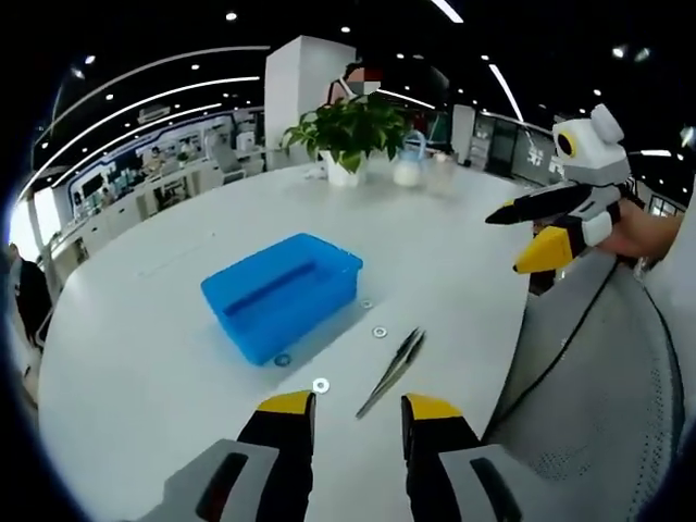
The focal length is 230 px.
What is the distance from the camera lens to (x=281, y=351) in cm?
23.1

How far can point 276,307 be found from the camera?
0.917ft

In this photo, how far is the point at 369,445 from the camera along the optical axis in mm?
158

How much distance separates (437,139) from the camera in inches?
63.62

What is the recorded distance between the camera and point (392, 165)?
109.7 cm

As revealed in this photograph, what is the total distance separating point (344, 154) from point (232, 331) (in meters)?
0.602

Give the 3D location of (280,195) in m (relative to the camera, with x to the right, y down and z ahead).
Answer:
(-0.254, -0.274, 0.660)

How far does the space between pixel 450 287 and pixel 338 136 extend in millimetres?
536

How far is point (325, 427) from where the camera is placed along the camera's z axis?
170mm

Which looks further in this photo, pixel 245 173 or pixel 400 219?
pixel 245 173

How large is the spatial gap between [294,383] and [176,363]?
0.516 feet

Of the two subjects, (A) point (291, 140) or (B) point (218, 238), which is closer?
(B) point (218, 238)

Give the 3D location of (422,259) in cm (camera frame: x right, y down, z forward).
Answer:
(10.6, -3.8, 38.2)

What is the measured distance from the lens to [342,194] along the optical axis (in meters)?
0.656

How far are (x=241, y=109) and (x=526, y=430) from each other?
19.435 feet

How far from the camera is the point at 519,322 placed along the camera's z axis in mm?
266

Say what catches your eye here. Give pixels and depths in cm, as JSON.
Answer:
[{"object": "tweezers", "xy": [392, 372], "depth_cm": 21.7}, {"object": "container", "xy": [281, 295], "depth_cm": 29.7}]

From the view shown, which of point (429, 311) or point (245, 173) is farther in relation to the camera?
point (245, 173)
